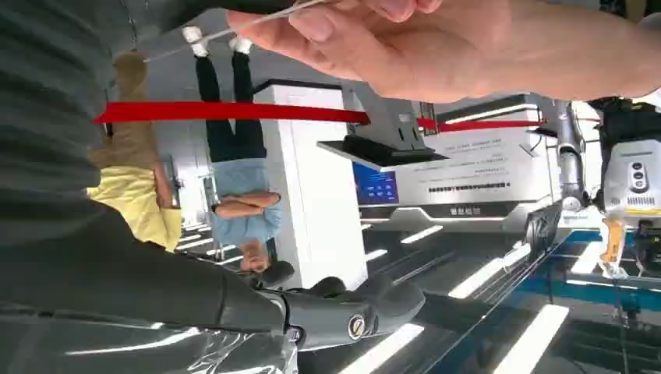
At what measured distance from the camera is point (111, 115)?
0.776 m

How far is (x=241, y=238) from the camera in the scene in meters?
2.211

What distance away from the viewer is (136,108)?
0.807m

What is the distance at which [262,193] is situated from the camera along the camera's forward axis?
2214 millimetres

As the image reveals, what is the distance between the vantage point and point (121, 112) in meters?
0.789

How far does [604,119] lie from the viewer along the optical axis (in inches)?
62.22

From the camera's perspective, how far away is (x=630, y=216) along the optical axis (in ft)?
4.924

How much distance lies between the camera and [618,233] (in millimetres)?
1526

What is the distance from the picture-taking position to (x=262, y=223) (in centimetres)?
226.6
